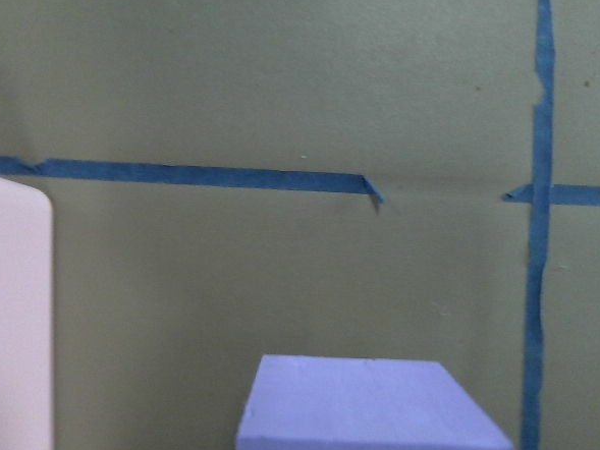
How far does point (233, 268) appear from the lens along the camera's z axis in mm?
248

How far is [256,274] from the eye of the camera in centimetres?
24.7

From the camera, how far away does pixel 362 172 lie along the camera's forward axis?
0.803 ft

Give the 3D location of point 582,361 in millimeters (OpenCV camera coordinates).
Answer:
(144, 70, 237)

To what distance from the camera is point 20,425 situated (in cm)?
21.9

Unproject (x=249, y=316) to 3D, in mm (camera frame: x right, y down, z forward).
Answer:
(-27, 48, 247)

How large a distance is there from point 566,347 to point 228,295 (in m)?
0.18

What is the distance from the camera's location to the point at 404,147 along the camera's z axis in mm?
244

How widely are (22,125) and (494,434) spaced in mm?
263

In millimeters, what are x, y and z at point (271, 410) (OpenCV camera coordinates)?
(-7, 47, 119)

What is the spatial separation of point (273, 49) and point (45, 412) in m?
0.22

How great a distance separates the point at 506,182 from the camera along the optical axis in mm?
241

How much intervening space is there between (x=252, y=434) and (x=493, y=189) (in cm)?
18.6

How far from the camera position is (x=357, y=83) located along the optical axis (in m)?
0.25

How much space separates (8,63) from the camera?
256 millimetres

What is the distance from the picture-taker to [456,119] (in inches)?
9.55

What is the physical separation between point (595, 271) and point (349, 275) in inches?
4.94

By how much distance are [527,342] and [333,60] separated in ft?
0.58
